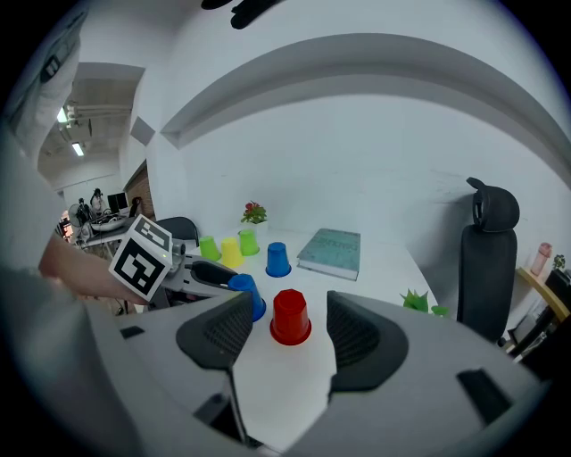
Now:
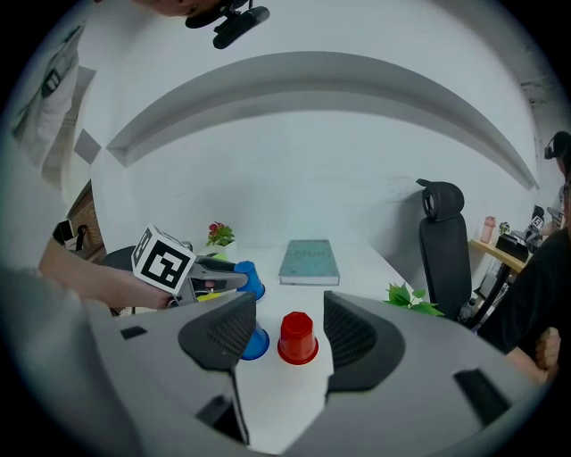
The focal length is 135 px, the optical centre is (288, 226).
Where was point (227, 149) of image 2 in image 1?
[268, 135]
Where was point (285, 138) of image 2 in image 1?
[324, 124]
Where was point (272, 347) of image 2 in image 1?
[267, 320]
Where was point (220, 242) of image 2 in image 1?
[253, 220]
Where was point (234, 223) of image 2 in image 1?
[269, 207]
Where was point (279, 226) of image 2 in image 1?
[311, 212]
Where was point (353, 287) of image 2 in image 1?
[371, 287]
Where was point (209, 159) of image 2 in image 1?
[251, 144]
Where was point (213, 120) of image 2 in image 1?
[256, 108]
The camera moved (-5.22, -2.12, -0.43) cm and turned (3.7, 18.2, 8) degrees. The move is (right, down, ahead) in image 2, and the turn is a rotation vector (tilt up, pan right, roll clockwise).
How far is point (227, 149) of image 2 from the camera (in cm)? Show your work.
In image 1: (268, 135)
Lens distortion: too large to triangulate
Depth by eye ≈ 49.9 cm
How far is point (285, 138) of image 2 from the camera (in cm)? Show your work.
In image 1: (324, 124)
Lens distortion: too large to triangulate
Depth by eye ≈ 47.5 cm
